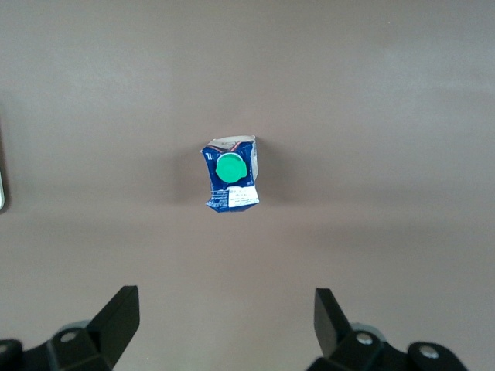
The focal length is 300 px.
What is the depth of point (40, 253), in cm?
57.7
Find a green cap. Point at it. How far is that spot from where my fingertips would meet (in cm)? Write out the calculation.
Where the fingertips would meet: pixel (229, 295), depth ≈ 16.4 cm
Green cap: pixel (230, 165), depth ≈ 33.2 cm
Ahead = object depth − fingertip depth = 33.2 − 16.4 = 16.8 cm
Right of the fingertips ≈ -1.0 cm
Down from the fingertips ≈ -8.3 cm
Straight-line distance = √(ahead² + right² + down²) = √(16.8² + (-1.0)² + (-8.3)²) = 18.8 cm
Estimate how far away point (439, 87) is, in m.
0.504
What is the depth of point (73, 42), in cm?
49.2
